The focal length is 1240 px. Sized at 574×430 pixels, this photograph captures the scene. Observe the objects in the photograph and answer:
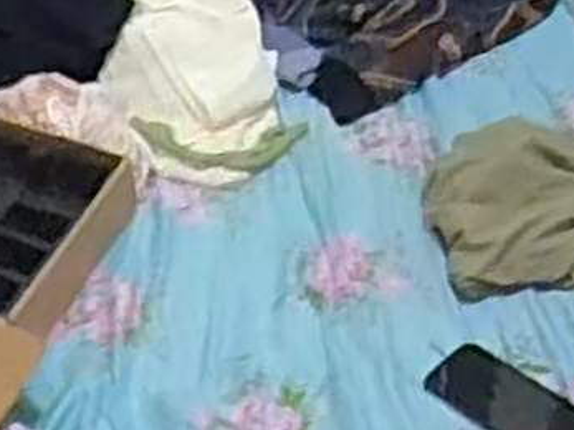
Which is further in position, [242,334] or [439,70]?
[439,70]

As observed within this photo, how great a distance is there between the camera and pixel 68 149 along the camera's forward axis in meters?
1.335

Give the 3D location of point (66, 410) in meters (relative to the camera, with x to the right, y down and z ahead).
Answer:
(-0.202, 0.180, 1.142)

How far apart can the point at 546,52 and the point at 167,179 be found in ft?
1.632

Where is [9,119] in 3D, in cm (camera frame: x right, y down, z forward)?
(-30.2, -10.3, 134.1)

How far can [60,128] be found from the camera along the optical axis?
1.342 metres

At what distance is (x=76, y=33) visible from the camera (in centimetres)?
142.3

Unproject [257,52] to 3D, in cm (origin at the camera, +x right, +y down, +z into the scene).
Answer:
(-3.5, -19.4, 147.1)

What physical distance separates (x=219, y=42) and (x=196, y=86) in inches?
2.66

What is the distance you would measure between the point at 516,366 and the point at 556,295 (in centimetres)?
9.9

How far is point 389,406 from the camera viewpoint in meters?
1.141

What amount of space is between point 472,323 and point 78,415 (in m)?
0.392

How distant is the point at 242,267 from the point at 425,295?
0.633 feet

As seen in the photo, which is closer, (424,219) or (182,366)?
(182,366)

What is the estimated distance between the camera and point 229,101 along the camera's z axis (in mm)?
1428

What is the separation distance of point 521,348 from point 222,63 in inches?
19.29

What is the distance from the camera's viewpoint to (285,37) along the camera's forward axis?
150.2 cm

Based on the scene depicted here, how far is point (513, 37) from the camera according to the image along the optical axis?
153.9 cm

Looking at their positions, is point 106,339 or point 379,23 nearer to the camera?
point 106,339

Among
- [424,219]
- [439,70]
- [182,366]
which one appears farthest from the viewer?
[439,70]

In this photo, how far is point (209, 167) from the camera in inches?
55.06

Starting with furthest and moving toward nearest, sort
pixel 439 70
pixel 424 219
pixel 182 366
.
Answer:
pixel 439 70, pixel 424 219, pixel 182 366

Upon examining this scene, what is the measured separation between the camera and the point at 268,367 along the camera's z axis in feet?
3.913
